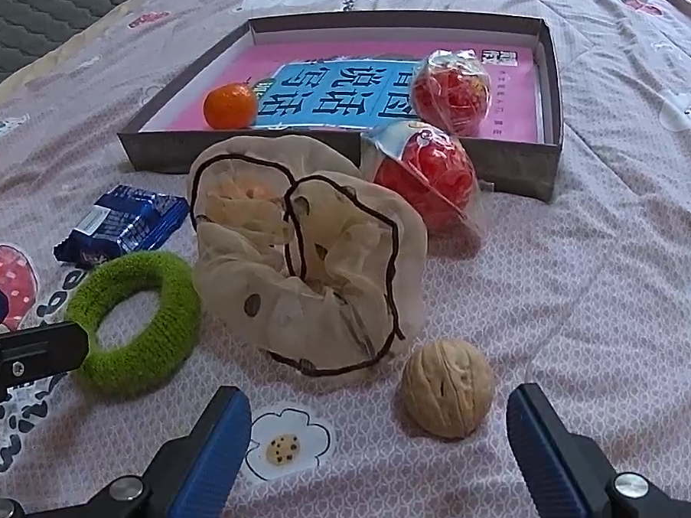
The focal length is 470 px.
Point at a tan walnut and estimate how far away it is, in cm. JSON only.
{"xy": [448, 389], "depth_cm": 15.1}
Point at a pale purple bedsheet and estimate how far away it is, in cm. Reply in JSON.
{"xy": [654, 271], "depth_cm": 20.3}
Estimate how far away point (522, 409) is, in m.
0.108
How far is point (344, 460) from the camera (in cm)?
15.5
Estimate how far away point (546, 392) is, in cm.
16.8
